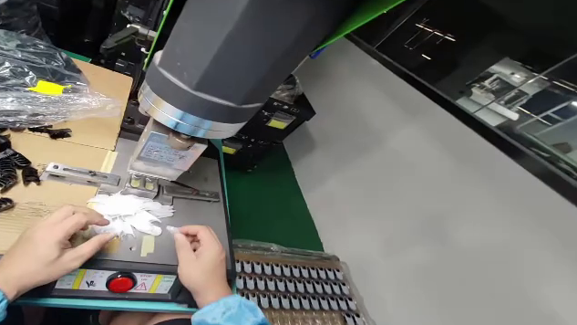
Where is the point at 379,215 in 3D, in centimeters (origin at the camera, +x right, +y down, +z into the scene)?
(51.6, 42.1, 194.8)

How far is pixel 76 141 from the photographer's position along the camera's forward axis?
53.1cm

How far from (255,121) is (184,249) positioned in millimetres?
1393

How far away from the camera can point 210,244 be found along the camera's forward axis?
0.42 m

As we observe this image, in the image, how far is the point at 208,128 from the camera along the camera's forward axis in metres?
0.35

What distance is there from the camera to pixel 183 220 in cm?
51.8

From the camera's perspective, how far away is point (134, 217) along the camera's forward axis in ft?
1.46

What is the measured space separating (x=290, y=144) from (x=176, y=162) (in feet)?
8.02

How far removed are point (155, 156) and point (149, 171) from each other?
56 millimetres

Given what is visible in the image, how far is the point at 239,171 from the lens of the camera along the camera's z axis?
2.00 m

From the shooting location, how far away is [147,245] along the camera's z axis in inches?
17.14

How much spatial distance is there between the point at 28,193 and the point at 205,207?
322 millimetres

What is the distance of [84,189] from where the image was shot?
440mm

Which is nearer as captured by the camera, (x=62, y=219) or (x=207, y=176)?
(x=62, y=219)

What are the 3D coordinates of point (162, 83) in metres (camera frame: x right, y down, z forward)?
(-0.129, -0.112, 0.284)

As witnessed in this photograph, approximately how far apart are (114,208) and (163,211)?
0.09 m

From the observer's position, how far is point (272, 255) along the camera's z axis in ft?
2.98

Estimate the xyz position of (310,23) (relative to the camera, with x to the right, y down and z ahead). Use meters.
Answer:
(0.016, -0.159, 0.267)

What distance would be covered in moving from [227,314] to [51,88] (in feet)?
1.95
